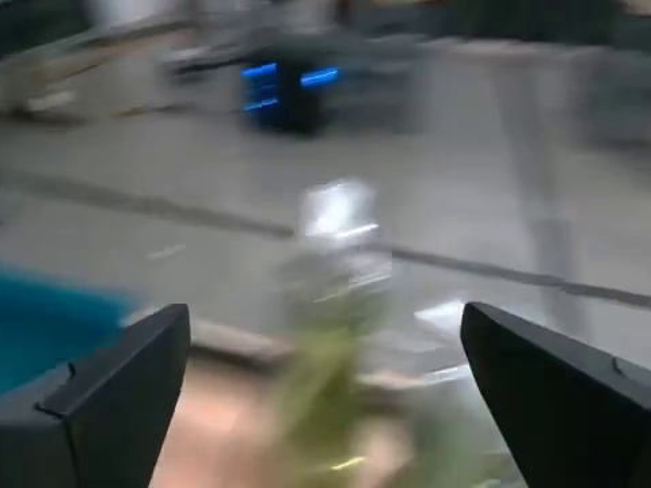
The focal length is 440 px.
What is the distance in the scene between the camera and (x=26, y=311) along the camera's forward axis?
0.45m

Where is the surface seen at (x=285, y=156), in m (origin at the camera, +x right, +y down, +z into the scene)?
(-0.242, -0.520, 2.607)

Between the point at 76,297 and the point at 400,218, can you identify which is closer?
the point at 76,297

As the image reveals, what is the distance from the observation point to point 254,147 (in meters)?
2.68

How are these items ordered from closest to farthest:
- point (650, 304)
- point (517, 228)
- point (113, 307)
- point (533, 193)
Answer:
point (113, 307) → point (650, 304) → point (517, 228) → point (533, 193)

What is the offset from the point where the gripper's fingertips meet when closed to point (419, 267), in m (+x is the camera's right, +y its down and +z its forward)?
(0.398, 0.084, 1.812)

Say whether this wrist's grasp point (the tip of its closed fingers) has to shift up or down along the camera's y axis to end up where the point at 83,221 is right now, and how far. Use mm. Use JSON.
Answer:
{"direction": "up", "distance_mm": 125}

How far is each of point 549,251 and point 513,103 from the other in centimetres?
183.4

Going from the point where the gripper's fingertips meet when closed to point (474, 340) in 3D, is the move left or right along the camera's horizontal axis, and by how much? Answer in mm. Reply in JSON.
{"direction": "right", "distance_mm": 32}

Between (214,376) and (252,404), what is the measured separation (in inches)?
1.96

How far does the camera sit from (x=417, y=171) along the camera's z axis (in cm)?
257.9

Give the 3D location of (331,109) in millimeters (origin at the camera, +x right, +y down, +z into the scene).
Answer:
(37, -923, 3017)

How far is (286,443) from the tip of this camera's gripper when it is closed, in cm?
26.9

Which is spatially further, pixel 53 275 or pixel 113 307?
pixel 53 275

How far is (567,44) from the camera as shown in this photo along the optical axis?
3905mm

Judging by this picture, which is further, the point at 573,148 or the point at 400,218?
the point at 573,148

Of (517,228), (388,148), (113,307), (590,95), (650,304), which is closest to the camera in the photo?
(113,307)

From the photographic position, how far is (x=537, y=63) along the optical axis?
4178mm

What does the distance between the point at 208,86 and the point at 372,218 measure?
6.706 ft

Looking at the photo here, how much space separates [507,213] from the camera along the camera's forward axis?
2304mm

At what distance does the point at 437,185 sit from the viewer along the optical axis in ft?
8.12

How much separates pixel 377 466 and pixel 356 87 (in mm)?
3018

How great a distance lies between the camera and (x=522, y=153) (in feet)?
9.30

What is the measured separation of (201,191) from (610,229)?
2059 millimetres

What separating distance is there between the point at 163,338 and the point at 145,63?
434.5 centimetres

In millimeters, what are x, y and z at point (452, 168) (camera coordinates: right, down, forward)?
(737, -441, 2636)

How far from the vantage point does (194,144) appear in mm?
2665
